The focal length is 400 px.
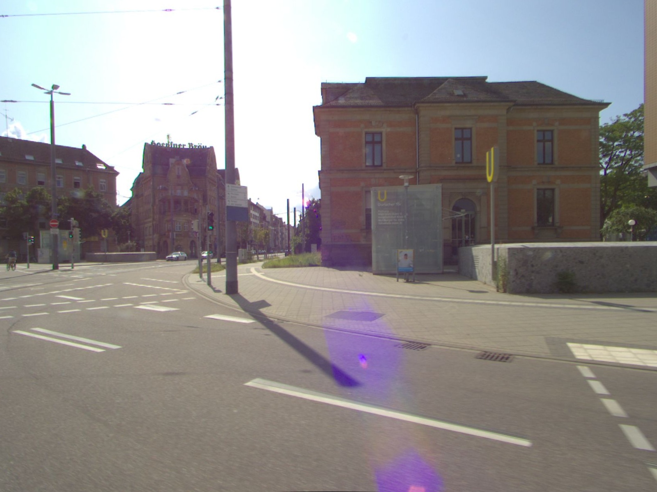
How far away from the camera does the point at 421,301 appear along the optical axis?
442 inches

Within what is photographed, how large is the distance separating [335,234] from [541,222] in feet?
56.3

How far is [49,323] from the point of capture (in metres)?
8.49

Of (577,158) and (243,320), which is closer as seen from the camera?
(243,320)

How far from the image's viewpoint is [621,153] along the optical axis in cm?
5229

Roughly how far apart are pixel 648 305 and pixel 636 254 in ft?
8.47

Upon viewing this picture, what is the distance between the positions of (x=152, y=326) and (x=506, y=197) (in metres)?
25.9

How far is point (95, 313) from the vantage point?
10013 mm

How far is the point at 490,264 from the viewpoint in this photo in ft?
45.9

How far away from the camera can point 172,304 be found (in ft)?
38.6

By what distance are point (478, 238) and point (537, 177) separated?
6215 mm

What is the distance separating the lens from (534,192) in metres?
28.9

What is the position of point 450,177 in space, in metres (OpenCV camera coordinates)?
(8.45, -4.57, 28.12)

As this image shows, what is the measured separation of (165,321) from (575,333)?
8262 millimetres

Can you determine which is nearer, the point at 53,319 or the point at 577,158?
the point at 53,319

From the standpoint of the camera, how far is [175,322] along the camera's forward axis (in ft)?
29.3

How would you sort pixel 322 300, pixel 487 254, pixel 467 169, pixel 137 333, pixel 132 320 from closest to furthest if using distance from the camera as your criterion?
pixel 137 333 < pixel 132 320 < pixel 322 300 < pixel 487 254 < pixel 467 169

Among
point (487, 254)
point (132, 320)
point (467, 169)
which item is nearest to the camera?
point (132, 320)

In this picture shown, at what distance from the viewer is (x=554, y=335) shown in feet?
23.8

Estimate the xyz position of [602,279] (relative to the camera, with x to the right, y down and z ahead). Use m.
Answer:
(7.93, 0.93, 11.67)

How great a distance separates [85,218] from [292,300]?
6368cm

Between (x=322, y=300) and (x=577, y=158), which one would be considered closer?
(x=322, y=300)

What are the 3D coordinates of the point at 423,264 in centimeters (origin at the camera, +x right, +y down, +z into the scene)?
(465, 87, 1979)
